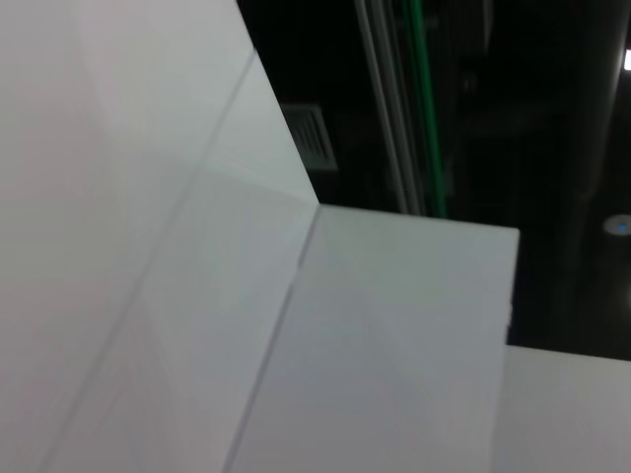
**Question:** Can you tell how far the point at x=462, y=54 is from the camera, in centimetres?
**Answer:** 208.2 centimetres

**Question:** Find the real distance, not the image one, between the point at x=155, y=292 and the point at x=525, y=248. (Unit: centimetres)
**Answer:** 236.7 centimetres

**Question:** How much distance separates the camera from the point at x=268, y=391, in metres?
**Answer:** 0.890 metres

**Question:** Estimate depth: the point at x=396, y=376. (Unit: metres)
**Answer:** 0.888 metres

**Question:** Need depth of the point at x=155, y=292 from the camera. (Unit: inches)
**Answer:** 26.3 inches

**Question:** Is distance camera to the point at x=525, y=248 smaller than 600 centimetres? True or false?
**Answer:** True

